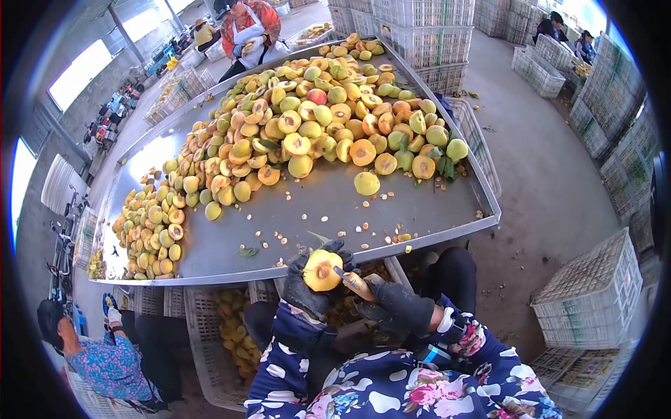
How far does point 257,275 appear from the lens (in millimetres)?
442

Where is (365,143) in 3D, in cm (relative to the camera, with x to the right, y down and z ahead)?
(6.6, -16.7, 55.4)

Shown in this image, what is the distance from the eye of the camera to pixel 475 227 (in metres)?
0.409

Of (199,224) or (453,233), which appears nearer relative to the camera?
(453,233)

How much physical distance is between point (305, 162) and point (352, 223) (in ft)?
0.692

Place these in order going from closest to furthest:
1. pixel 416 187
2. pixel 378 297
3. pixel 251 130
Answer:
pixel 378 297 → pixel 416 187 → pixel 251 130

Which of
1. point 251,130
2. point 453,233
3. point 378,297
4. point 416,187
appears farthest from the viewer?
point 251,130

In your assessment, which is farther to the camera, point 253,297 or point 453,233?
point 253,297

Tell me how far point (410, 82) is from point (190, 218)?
97.6 centimetres

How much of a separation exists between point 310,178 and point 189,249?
483mm

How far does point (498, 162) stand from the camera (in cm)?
94.3

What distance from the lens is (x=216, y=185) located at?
1.876ft

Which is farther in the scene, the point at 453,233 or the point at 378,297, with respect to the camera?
the point at 453,233

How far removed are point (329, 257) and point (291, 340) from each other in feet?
0.490

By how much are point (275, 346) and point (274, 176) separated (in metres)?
0.441

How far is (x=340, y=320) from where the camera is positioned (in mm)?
689

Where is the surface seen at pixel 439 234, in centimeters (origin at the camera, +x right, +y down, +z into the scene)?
(20.8, 5.9, 41.4)

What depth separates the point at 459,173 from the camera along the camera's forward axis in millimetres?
515

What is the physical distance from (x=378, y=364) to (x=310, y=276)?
23.7 centimetres

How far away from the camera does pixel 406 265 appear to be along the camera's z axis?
87.8 centimetres

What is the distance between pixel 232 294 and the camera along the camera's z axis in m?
0.782

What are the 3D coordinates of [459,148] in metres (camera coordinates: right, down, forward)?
(0.298, -0.147, 0.467)

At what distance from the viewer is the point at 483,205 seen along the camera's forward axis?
453 millimetres
